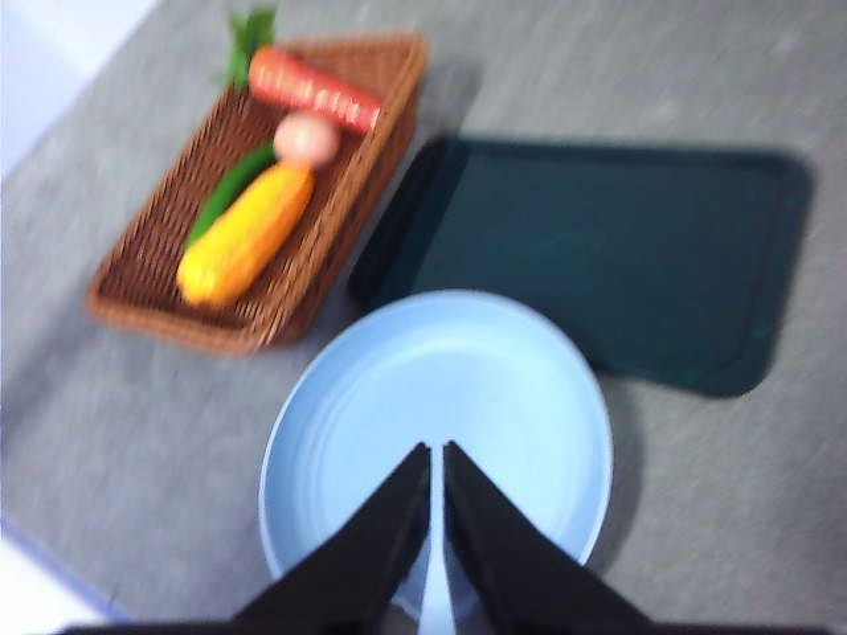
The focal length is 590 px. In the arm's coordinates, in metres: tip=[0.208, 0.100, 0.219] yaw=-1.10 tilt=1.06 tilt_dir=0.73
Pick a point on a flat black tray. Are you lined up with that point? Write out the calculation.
Flat black tray: at (622, 257)
Spot straight below the gripper: (611, 620)
Error right in the picture ≈ 0.040 m
Error up in the picture ≈ 0.192 m
Picture right, in the arm's axes = (cos(yaw), sin(yaw)) = (cos(-1.10), sin(-1.10)) = (0.454, -0.891)
Picture up, in the arm's axes = (-sin(yaw), cos(yaw)) = (0.891, 0.454)
Move = error right * picture right + error up * picture up = 0.040 * (0.454, -0.891) + 0.192 * (0.891, 0.454) = (0.189, 0.052) m
Target = tip + move = (0.208, 0.100) + (0.189, 0.052) = (0.397, 0.152) m
Length of the move = sqrt(0.189^2 + 0.052^2) = 0.196 m
Lined up (within 0.02 m)? 0.196 >= 0.02, so no
